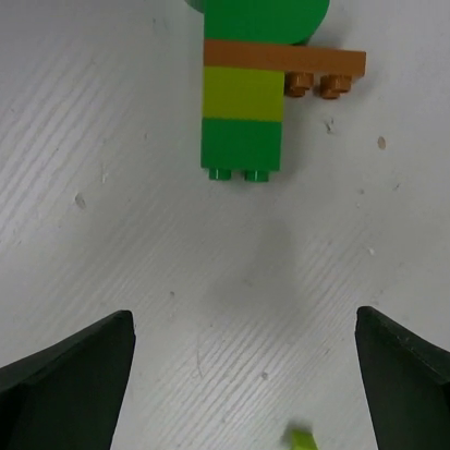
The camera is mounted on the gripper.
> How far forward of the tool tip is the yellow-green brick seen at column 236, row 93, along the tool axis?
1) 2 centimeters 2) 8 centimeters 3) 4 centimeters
2)
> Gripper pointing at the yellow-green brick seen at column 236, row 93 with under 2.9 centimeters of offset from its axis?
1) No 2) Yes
1)
